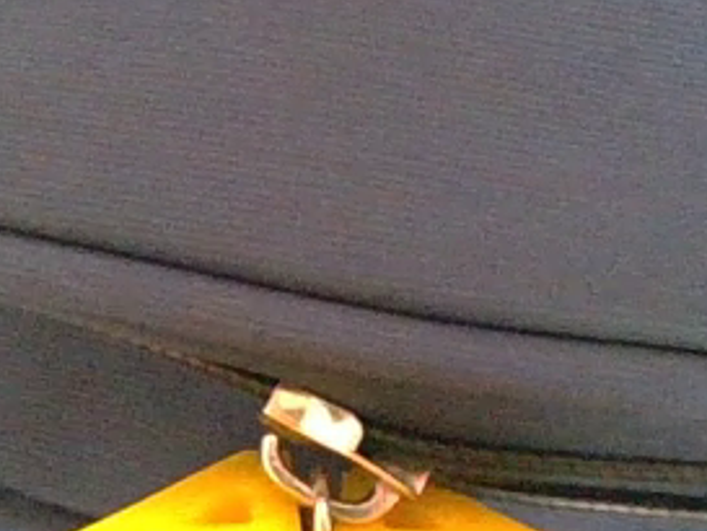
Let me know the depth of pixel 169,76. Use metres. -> 0.095 m.
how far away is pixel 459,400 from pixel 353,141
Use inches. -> 1.0 in.
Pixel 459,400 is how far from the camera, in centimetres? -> 9.6 cm.
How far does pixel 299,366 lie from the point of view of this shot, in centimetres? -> 9.6 cm.
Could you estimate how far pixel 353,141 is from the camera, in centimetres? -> 9.4 cm.
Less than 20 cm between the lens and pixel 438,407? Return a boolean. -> True
